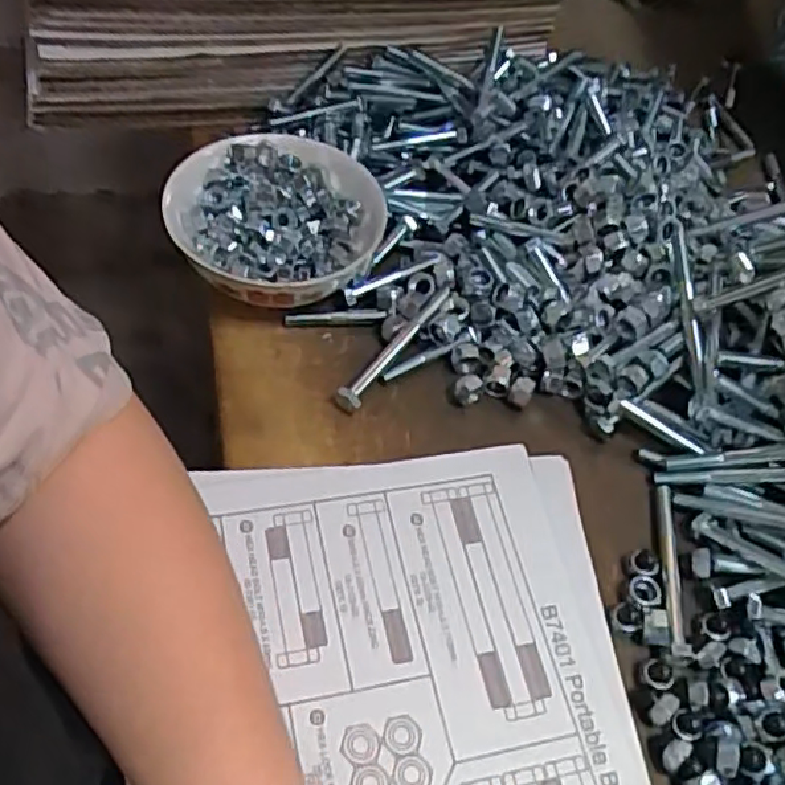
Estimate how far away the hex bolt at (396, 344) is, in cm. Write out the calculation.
Endpoints: (451, 291), (338, 408)
Real size ≈ 10.0 cm
Size in pixels = √((451 - 338)² + (408 - 291)²) = 163 px
Focal length ≈ 810 px
Distance from the camera = focal length × real size / size in pixels = 810 × 10.0 / 163 = 49.7 cm
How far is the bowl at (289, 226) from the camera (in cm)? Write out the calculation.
Endpoints: (162, 218), (387, 218)
Real size ≈ 14.3 cm
Size in pixels = 387 - 162 = 225 px
Distance from the camera = focal length × real size / size in pixels = 810 × 14.3 / 225 = 51.5 cm
